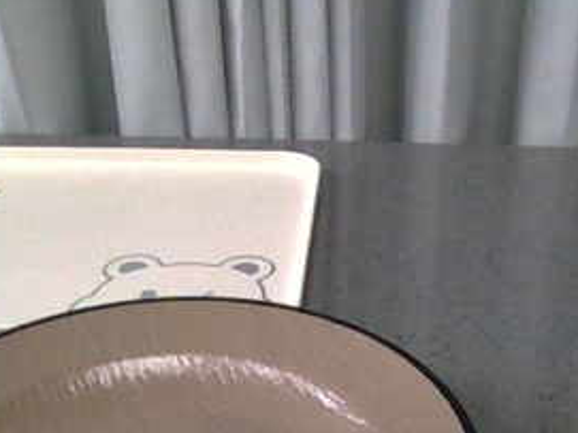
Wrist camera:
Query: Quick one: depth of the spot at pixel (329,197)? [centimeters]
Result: ~61.4 centimeters
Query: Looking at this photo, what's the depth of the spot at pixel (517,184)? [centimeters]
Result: ~63.1 centimeters
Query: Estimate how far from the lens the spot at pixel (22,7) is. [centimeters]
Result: ~70.8 centimeters
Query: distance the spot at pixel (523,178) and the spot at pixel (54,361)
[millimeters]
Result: ~415 millimeters
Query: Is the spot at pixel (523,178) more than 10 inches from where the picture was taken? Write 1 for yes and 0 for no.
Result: 1
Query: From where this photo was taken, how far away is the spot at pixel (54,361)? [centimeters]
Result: ~34.5 centimeters
